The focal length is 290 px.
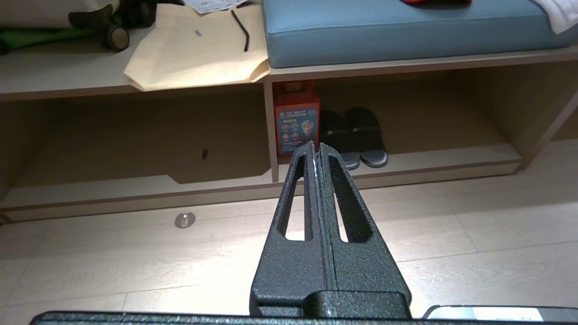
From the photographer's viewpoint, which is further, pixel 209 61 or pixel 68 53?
pixel 68 53

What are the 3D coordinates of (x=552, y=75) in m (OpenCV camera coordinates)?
(0.728, -0.252, 0.809)

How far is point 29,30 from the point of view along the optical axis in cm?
70.8

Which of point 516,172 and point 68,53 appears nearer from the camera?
point 68,53

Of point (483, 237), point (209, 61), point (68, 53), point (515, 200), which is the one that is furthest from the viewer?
point (515, 200)

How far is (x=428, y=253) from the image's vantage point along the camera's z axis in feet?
2.596

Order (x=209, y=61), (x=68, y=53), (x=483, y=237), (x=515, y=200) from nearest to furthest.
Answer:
(x=209, y=61) < (x=68, y=53) < (x=483, y=237) < (x=515, y=200)

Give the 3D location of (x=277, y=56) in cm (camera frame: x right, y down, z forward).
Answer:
(-2.5, -23.5, 63.0)

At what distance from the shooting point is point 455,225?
2.790 feet

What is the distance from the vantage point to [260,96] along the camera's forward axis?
3.815 feet

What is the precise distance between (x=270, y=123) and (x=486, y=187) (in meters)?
0.733

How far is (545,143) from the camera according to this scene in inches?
34.56

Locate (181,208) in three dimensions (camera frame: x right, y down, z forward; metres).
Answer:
(-0.331, 0.131, 0.904)

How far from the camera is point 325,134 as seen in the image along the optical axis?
967 mm

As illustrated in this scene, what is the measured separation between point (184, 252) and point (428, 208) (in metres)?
0.724

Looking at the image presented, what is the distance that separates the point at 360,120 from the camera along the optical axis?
1014 mm

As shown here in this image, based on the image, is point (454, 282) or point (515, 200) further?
point (515, 200)

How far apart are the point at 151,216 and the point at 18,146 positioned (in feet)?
1.568

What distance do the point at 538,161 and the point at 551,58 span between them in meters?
0.469

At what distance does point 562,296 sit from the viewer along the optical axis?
2.328 ft

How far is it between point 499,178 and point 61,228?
1374mm

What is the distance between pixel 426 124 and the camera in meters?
1.043

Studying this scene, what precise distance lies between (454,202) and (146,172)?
3.146 feet
